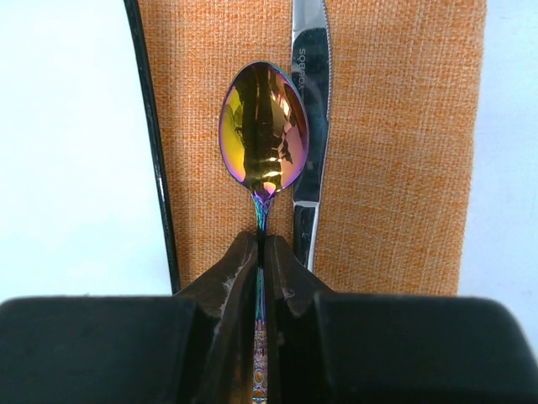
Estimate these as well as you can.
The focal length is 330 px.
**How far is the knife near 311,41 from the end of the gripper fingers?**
84mm

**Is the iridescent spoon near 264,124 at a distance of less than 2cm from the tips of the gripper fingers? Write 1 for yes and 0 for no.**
0

